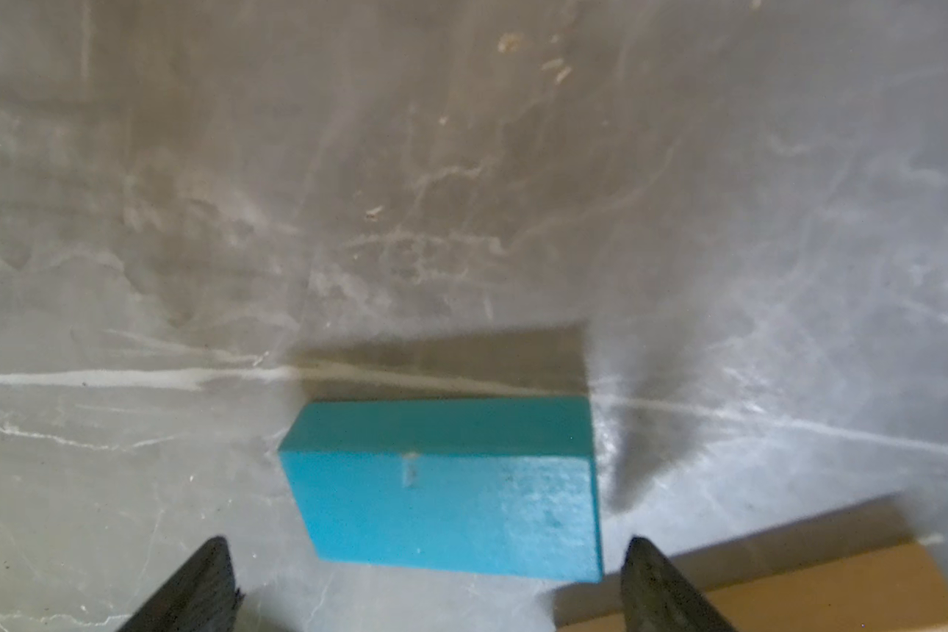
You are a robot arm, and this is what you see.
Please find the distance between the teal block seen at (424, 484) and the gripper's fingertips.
15 mm.
